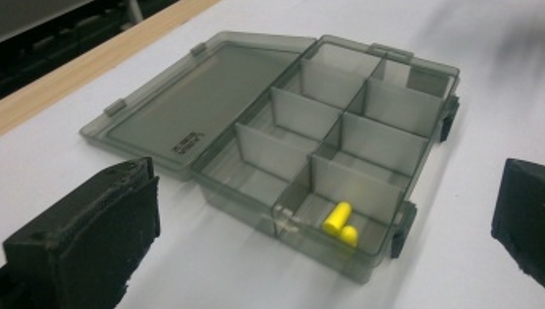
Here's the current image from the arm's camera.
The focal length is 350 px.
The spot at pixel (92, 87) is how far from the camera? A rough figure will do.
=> 375 mm
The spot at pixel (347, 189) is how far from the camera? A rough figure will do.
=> 230 mm
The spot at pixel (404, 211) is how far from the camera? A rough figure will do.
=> 201 mm
